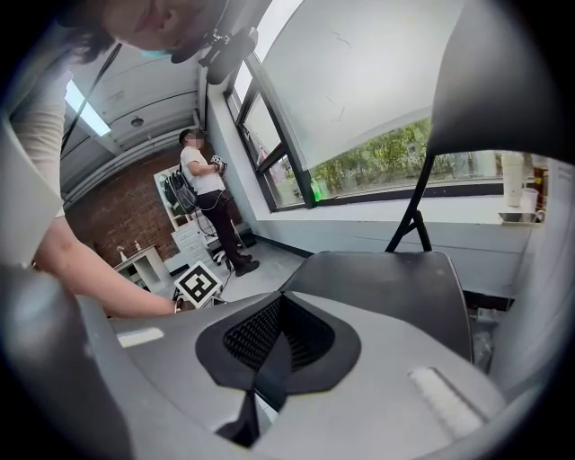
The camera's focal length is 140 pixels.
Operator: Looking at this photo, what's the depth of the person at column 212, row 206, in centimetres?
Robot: 111.8 centimetres
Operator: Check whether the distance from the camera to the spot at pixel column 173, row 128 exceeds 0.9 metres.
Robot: Yep
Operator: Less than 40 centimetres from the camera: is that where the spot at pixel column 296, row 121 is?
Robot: Nope
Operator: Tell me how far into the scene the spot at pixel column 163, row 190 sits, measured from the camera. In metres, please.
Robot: 1.833 metres
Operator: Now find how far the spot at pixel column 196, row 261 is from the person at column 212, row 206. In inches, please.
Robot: 51.0 inches
